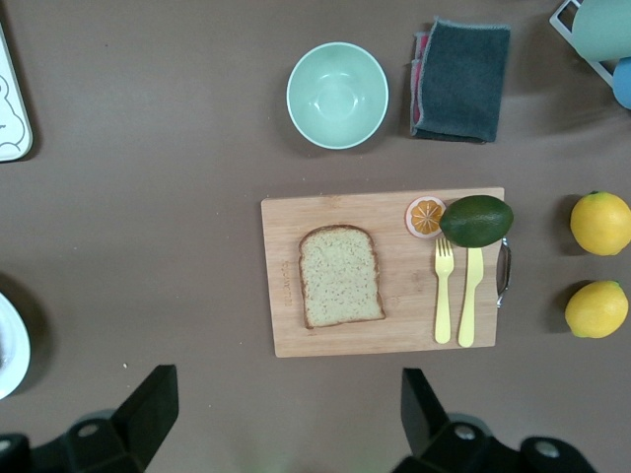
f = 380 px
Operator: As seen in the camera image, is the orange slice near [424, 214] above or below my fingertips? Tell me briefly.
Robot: In the camera image, the orange slice near [424, 214] is above the fingertips.
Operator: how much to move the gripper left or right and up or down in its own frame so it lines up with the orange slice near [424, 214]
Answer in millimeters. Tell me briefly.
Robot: It's 158mm right and 51mm up in the gripper's frame.
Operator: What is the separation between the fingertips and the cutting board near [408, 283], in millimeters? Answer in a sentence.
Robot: From the fingertips, the distance to the cutting board near [408, 283] comes to 405mm.
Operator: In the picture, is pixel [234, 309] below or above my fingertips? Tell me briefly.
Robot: In the picture, pixel [234, 309] is above the fingertips.
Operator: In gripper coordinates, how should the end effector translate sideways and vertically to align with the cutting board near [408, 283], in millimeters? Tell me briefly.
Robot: The gripper should go 144mm right and 48mm down.
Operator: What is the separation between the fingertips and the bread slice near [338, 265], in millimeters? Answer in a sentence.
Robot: From the fingertips, the distance to the bread slice near [338, 265] comes to 375mm.
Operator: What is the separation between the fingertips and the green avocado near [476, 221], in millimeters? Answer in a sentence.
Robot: From the fingertips, the distance to the green avocado near [476, 221] comes to 369mm.
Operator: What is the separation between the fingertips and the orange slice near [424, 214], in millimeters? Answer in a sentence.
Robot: From the fingertips, the distance to the orange slice near [424, 214] comes to 395mm.
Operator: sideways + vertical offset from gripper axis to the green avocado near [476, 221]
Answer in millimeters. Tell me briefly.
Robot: It's 206mm right and 45mm up.
